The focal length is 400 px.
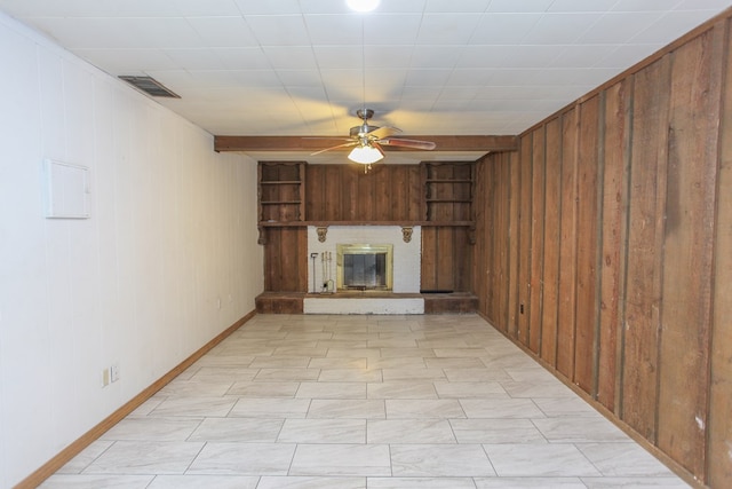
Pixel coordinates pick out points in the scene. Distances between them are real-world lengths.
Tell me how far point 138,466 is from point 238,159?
439cm

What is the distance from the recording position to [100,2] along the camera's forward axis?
6.44 ft

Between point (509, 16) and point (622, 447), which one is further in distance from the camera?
point (622, 447)

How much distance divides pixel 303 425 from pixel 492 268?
3.92 m

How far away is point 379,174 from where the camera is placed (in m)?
7.18

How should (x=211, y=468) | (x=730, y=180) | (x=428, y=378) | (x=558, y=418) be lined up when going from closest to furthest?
1. (x=730, y=180)
2. (x=211, y=468)
3. (x=558, y=418)
4. (x=428, y=378)

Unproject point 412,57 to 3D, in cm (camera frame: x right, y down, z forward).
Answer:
(30, -122, 260)

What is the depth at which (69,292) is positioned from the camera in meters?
2.49

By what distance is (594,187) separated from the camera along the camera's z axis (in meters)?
3.21

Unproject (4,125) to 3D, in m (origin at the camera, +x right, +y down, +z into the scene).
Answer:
(-1.87, -0.62, 2.05)

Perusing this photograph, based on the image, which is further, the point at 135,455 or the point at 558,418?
the point at 558,418

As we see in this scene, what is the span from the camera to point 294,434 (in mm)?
2779

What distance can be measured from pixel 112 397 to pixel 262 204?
14.7 ft

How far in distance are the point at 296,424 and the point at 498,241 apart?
387 cm

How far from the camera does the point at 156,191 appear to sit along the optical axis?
3551 millimetres

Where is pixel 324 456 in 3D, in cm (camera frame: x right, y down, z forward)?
(-27, 134, 252)

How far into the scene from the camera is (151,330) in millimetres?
3424

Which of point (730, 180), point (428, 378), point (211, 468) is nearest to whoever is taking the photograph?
point (730, 180)

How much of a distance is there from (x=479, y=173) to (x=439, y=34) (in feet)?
14.9

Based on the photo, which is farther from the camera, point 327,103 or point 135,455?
point 327,103

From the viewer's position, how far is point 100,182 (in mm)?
2816

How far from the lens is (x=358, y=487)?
221 centimetres

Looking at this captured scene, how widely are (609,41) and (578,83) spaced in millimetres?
710
